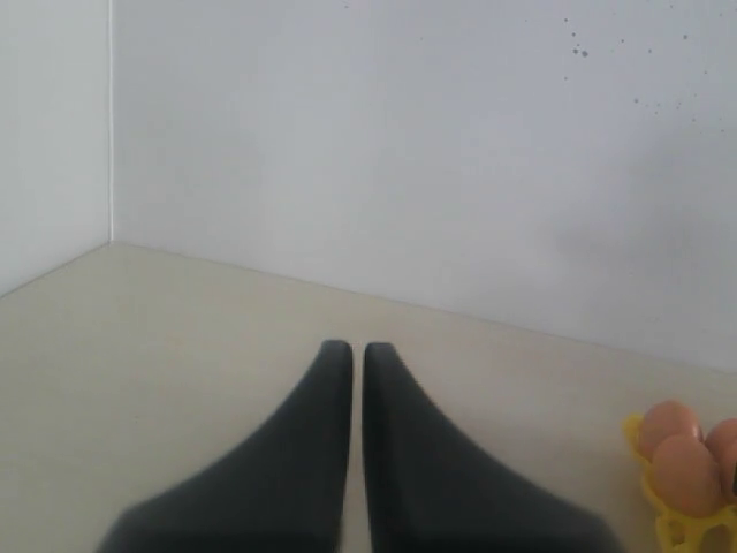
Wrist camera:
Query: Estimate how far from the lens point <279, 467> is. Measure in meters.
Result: Depth: 0.068 m.
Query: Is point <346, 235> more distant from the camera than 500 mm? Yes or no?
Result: yes
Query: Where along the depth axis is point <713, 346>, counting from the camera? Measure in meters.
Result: Approximately 0.646 m.
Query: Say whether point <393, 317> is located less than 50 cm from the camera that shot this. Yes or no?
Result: no
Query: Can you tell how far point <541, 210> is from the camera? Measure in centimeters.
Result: 63.9 cm or so.
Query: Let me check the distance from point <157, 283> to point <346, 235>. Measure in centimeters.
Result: 23.2 cm or so.
